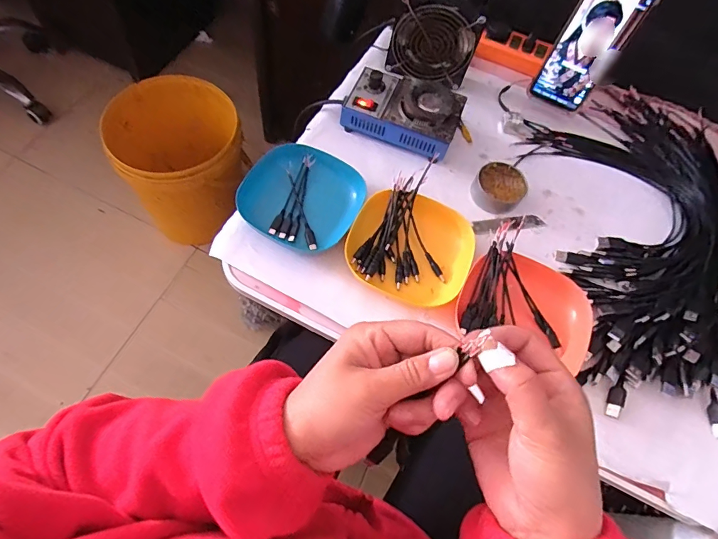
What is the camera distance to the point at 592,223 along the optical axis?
58.0 cm

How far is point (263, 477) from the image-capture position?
0.253 metres

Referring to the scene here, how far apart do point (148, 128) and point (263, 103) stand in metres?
0.304

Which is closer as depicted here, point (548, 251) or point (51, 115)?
point (548, 251)

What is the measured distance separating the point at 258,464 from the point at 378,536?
0.235 m

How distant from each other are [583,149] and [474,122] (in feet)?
0.514

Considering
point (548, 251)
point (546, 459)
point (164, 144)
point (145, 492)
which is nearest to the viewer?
point (546, 459)

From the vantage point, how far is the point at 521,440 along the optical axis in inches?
9.60

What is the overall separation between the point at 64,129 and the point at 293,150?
106.0cm

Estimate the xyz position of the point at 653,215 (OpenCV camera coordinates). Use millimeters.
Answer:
(386, -72, 595)

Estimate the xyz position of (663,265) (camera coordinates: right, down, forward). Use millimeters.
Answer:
(367, -5, 547)

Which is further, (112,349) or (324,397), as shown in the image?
(112,349)

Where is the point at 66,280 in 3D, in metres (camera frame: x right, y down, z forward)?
(-0.740, 0.027, 1.032)

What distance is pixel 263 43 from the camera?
959 millimetres

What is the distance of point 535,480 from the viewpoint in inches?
9.43

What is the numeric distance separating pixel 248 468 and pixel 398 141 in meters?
0.455

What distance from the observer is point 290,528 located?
0.271 metres

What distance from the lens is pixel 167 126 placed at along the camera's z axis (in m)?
1.002

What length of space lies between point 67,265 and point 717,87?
1.403 metres

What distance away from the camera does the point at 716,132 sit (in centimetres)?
70.2

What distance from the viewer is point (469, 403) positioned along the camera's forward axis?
0.305m

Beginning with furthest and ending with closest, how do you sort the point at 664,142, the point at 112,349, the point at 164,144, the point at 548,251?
the point at 164,144 → the point at 112,349 → the point at 664,142 → the point at 548,251

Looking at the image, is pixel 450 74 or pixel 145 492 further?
pixel 450 74
